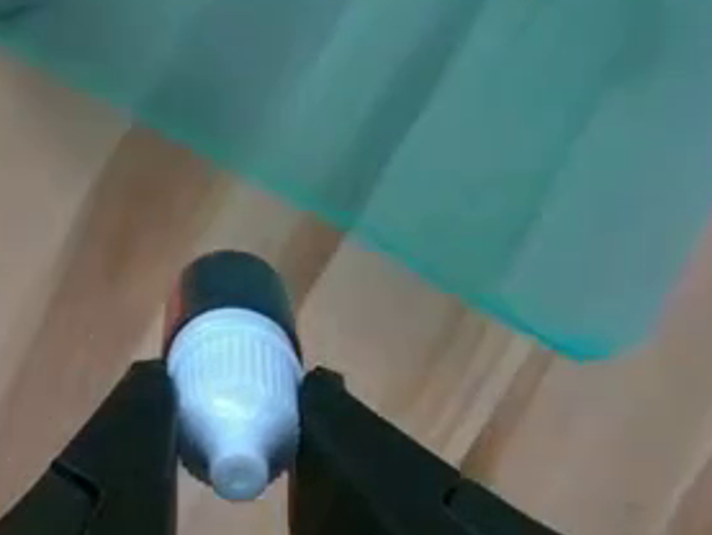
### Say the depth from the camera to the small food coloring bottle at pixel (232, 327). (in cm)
Approximately 10 centimetres

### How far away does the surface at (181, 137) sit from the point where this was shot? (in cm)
Approximately 28 centimetres

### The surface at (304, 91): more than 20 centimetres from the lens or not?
Yep

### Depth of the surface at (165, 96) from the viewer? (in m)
Approximately 0.28 metres

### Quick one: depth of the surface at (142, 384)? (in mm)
Approximately 93 millimetres

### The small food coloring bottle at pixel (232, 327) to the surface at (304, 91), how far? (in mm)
Approximately 206 millimetres

